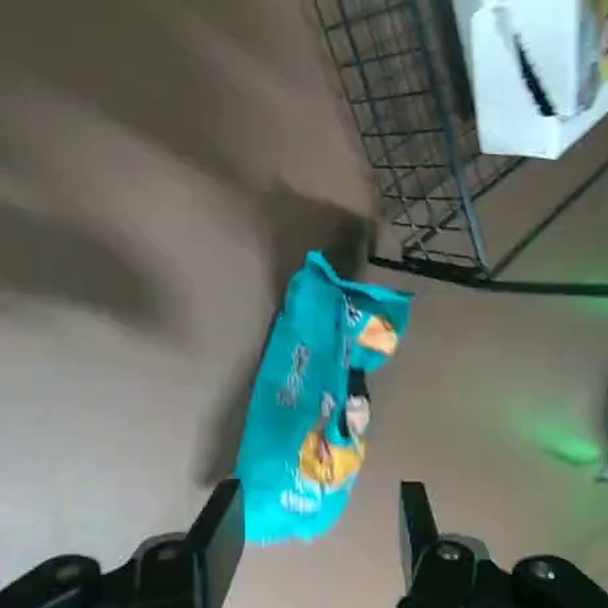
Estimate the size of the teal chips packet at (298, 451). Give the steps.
Physical size: about 10.7 cm
Opposite edges: (269, 542), (353, 283)
Size in pixels = sqrt((353 - 269)^2 + (542 - 283)^2) = 272 px
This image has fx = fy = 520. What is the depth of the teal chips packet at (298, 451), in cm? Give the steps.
Distance from the camera = focal length * physical size / size in pixels = 520 * 10.7 / 272 = 20.5 cm
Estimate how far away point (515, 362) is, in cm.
34.1
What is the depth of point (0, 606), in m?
0.091
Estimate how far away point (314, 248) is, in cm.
21.8
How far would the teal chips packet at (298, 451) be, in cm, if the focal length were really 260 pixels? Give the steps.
Distance from the camera = focal length * physical size / size in pixels = 260 * 10.7 / 272 = 10.2 cm
